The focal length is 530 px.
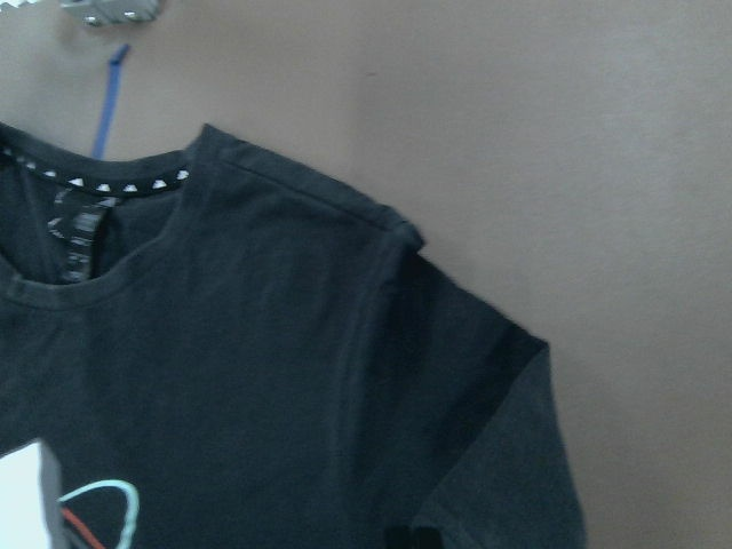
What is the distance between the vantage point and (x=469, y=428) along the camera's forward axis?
24.0cm

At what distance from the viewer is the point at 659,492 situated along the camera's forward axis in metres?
0.219

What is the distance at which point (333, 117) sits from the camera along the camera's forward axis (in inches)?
12.03

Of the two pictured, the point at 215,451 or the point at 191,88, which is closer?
the point at 215,451

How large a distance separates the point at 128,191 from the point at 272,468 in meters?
0.194

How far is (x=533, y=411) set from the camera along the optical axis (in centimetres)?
23.4

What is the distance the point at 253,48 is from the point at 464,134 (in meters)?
0.150

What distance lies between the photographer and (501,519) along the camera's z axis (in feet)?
0.704

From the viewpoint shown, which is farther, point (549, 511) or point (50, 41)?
point (50, 41)

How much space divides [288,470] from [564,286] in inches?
6.13

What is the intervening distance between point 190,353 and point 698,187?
266mm

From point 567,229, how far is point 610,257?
0.92 inches

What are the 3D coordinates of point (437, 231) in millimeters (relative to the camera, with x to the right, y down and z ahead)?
(36, -21, 272)

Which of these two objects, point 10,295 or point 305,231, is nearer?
point 305,231

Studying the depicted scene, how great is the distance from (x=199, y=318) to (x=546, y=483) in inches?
7.57

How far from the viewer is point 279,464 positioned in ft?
0.823

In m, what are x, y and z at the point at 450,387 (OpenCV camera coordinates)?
(0.038, 0.053, 0.244)

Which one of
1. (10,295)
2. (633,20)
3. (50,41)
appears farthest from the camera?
(50,41)

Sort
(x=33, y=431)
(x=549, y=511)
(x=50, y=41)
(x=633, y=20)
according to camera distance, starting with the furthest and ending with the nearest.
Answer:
(x=50, y=41) > (x=33, y=431) > (x=633, y=20) > (x=549, y=511)

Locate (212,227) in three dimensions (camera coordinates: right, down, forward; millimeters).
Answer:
(-89, -26, 305)

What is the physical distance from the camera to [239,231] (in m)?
0.300

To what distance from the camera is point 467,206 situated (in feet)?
0.890

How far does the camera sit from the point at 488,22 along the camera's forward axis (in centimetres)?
29.4
